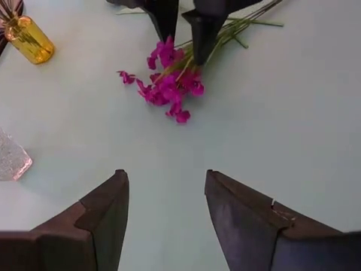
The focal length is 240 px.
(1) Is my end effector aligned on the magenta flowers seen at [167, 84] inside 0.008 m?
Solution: Nope.
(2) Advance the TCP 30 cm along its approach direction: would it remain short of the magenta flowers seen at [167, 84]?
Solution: Nope.
